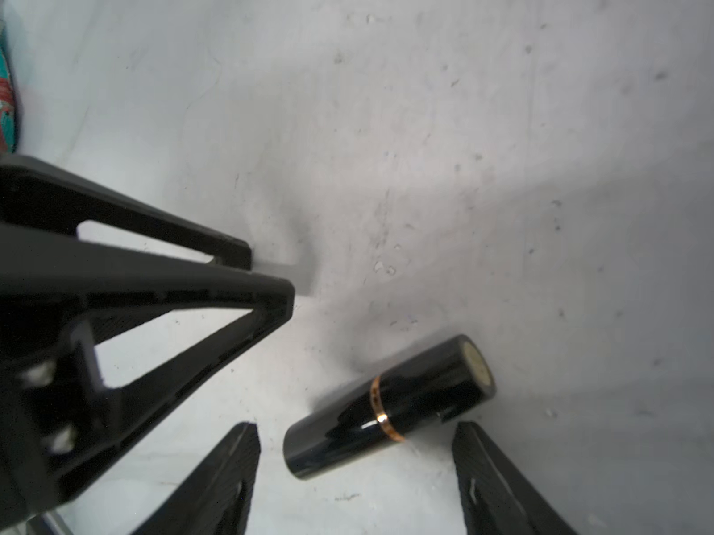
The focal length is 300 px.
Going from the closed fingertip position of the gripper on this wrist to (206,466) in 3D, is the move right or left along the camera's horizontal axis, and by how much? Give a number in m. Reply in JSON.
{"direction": "left", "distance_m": 0.037}

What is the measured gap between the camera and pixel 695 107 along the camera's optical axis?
2.76 inches

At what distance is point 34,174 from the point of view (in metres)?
0.088

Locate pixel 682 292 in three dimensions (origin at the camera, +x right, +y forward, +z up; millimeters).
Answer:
(78, 72, -6)

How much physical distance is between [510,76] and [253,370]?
0.150 metres

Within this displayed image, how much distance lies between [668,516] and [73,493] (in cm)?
14.9

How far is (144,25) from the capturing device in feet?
0.608

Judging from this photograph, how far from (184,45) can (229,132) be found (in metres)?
0.065

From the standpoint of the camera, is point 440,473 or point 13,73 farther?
point 13,73

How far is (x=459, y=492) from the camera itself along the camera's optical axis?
10.0 centimetres

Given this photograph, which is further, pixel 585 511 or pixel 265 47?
pixel 265 47

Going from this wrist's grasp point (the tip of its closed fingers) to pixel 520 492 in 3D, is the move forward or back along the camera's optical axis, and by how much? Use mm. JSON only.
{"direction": "back", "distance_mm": 28}

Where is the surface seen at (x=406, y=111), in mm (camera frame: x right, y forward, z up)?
(17, 103, 50)

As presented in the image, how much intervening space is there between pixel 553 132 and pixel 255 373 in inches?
5.80

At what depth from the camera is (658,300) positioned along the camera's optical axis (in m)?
0.074

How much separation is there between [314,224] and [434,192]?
4.9 centimetres

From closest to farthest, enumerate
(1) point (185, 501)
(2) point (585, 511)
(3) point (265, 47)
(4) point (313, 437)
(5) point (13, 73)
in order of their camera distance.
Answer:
1. (1) point (185, 501)
2. (2) point (585, 511)
3. (4) point (313, 437)
4. (3) point (265, 47)
5. (5) point (13, 73)

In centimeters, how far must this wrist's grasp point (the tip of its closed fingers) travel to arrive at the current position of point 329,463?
2.3

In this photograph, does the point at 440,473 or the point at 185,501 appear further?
the point at 440,473

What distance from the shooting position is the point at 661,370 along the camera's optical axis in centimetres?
7.5

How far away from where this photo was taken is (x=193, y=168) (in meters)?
0.161

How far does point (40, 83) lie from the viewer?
28.7 cm

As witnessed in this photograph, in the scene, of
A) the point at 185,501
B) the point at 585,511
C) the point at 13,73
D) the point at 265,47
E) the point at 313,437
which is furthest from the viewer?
the point at 13,73

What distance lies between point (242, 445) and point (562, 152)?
11.5cm

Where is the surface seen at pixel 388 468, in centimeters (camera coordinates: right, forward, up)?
(1.2, 11.3, -7.1)

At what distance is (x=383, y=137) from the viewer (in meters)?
0.108

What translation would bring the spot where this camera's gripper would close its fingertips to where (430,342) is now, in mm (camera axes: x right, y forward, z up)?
(25, 8, 27)
